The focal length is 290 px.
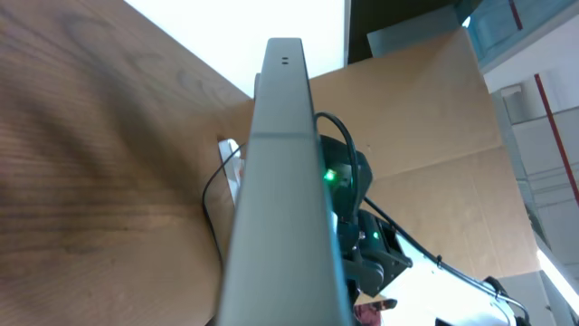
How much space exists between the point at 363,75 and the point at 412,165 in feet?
1.17

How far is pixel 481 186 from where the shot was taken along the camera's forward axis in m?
0.98

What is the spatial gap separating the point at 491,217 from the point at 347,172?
3.150 feet

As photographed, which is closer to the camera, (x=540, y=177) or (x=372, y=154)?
(x=372, y=154)

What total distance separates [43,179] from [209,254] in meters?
0.29

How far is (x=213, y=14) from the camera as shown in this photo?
574 millimetres

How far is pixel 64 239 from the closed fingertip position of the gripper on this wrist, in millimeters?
263

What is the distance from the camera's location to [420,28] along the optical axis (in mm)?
1025

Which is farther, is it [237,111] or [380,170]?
[380,170]

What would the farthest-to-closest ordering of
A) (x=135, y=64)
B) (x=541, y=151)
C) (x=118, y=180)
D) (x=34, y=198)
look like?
(x=541, y=151) > (x=135, y=64) > (x=118, y=180) > (x=34, y=198)

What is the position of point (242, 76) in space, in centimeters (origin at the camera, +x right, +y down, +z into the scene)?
(-15.7, -27.3, 92.0)

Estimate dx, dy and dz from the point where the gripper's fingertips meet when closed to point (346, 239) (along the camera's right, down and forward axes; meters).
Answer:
(0.051, 0.035, 0.173)

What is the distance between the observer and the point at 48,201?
256 mm

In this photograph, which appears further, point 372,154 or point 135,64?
point 372,154

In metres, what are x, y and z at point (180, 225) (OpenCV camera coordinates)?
(-0.169, 0.094, 0.443)

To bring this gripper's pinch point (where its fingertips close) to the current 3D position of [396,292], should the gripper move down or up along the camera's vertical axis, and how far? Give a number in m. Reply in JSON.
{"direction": "down", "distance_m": 0.100}

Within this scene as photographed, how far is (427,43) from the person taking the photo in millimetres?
1006

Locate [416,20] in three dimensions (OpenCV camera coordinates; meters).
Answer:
(0.446, -0.513, 1.046)

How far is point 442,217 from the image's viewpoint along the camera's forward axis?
99.6 cm

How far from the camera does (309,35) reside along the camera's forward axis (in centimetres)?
77.2

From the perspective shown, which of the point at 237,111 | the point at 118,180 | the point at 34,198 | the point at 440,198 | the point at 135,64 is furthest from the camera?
the point at 440,198

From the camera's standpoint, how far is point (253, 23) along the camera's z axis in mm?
642

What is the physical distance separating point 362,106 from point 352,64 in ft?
0.52

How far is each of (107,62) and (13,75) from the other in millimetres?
140

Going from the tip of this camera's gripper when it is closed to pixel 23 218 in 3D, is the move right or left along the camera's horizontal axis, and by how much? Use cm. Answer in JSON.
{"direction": "left", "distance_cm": 21.4}

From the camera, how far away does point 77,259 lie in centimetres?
26.7

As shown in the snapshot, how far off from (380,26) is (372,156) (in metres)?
0.47
